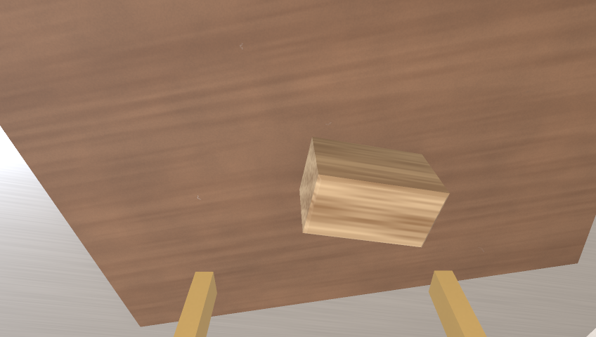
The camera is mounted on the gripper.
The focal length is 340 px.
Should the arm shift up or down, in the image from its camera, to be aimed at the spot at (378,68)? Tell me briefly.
Up in the wrist-cam view.
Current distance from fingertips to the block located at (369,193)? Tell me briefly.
About 1.9 inches straight-line.
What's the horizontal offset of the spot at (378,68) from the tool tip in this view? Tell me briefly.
1.1 inches to the right, roughly.
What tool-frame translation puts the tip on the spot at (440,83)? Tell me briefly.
2.3 inches to the right, 1.5 inches up and 3.2 inches forward in the hand's frame.
